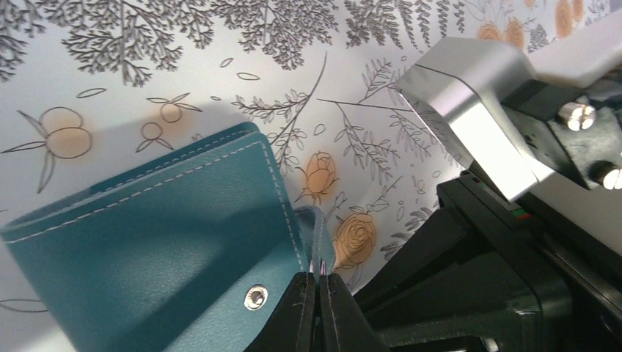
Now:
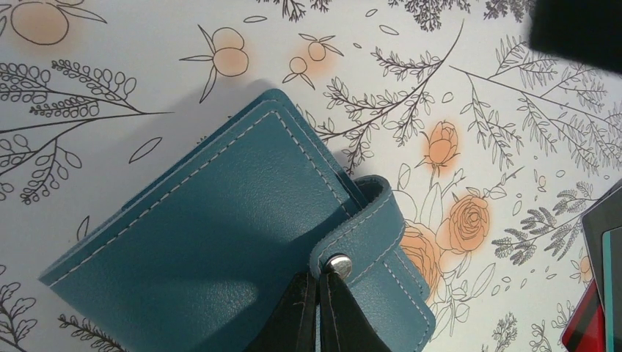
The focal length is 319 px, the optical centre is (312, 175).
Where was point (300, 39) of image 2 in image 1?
[149, 104]
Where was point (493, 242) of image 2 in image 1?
[381, 249]
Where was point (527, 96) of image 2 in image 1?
[398, 112]
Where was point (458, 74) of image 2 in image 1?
[327, 105]
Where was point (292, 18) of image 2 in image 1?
[136, 84]
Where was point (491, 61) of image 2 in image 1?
[359, 87]
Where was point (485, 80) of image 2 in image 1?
[356, 105]
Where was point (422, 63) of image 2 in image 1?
[288, 102]
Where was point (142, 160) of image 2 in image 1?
out of view
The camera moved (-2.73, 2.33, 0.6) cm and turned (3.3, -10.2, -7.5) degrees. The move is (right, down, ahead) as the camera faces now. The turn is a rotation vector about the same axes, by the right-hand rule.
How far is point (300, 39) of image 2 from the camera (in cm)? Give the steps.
Same point in image 1: (149, 104)
Lens distortion: small
Corrected for the turn = (149, 104) rotated by (-3.3, 10.2, 7.5) degrees = (225, 112)
Shift in x = 225 - 300 = -75 px
Pixels from centre = 225 - 312 = -87 px
Depth = (focal length * move right - pixels from centre * move ahead) / shift = (319 * (-2.73) - (-87) * 0.6) / (-75) = (-870.87 - (-52.2)) / (-75) = -818.67 / (-75) = 10.9 cm
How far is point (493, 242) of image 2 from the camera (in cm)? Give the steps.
Same point in image 1: (381, 249)
Lens distortion: small
Corrected for the turn = (381, 249) rotated by (-3.3, 10.2, 7.5) degrees = (433, 286)
Shift in x = 433 - 493 = -60 px
Pixels from centre = 433 - 312 = 121 px
Depth = (focal length * move right - pixels from centre * move ahead) / shift = (319 * (-2.73) - 121 * 0.6) / (-60) = (-870.87 - 72.6) / (-60) = -943.47 / (-60) = 15.7 cm
